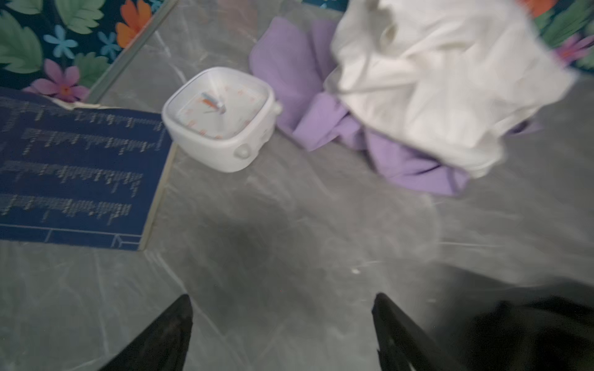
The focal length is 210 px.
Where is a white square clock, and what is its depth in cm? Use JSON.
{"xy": [222, 119], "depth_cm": 20.2}
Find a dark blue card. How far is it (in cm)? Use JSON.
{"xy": [73, 174], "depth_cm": 19.2}
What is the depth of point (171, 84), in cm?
27.0
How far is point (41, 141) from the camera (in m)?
0.202
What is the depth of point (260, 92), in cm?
21.3
